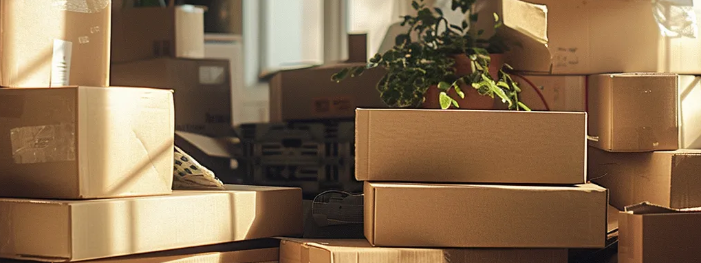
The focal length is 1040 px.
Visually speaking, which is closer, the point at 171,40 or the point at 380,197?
the point at 380,197

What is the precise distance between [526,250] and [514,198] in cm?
13

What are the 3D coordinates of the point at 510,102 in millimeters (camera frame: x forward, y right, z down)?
(2544, 394, -72)

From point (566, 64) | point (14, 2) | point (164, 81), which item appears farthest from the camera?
point (164, 81)

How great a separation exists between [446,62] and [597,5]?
1.44ft

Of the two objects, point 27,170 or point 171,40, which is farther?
point 171,40

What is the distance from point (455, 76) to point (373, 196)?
1.67 feet

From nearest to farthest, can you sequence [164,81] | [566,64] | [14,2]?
[14,2] < [566,64] < [164,81]

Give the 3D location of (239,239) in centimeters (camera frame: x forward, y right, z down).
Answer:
(244, -26, 25)

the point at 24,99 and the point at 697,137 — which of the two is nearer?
the point at 24,99

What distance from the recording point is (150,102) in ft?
7.60

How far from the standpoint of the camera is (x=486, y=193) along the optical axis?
7.38 ft

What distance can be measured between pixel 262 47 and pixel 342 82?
1354 mm

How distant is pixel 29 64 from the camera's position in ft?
7.34

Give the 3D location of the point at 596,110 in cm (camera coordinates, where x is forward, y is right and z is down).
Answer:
(260, 62, -5)

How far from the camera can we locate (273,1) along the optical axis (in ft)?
15.7

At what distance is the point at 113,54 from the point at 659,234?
2.45 metres

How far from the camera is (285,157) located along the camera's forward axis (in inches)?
131

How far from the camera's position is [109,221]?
218 centimetres

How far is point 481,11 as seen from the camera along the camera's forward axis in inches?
115

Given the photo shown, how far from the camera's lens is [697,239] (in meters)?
2.10

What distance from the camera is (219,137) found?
3839 millimetres

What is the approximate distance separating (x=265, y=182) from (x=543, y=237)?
1317mm
